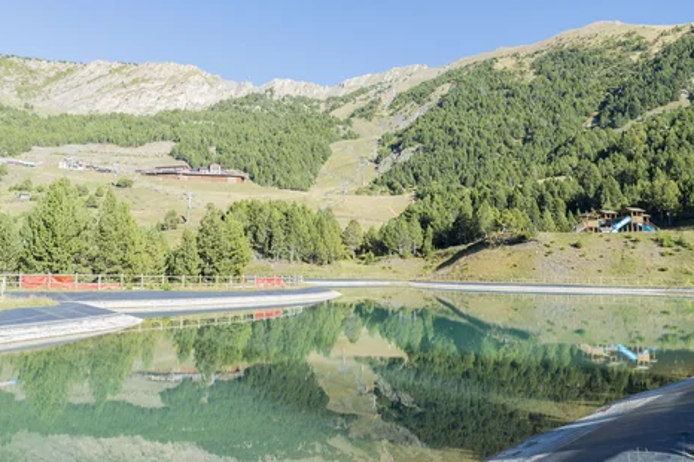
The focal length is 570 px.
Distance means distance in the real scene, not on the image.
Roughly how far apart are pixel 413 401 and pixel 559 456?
8.75m

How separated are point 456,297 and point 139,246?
39001mm

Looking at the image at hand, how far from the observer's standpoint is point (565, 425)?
16404 millimetres

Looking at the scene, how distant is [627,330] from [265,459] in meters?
33.1

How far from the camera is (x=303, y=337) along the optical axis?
3676 centimetres

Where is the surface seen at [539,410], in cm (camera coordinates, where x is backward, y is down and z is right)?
(-1888, 577, 620)

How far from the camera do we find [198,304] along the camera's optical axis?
49704 millimetres

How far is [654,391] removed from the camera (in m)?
20.2

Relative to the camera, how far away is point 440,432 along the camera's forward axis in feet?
54.6

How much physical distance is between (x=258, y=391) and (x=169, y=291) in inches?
1383

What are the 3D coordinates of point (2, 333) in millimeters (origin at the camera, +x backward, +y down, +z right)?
(-27056, 4829, -16338)

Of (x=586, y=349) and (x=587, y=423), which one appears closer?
(x=587, y=423)

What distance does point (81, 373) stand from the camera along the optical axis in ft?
73.9

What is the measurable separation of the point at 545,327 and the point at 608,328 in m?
4.13

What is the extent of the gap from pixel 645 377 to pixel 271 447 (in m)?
16.5

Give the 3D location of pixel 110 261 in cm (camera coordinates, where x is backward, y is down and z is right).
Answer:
(-6110, 326, -2530)

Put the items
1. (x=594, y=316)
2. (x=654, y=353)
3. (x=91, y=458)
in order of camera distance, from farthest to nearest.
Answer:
(x=594, y=316), (x=654, y=353), (x=91, y=458)

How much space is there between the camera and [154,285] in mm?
56755

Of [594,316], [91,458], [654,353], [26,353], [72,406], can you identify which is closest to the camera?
[91,458]

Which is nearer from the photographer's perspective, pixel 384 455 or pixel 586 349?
pixel 384 455

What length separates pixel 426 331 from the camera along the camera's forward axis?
4121 cm

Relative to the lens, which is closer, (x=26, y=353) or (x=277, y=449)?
(x=277, y=449)

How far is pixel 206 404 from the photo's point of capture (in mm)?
19382
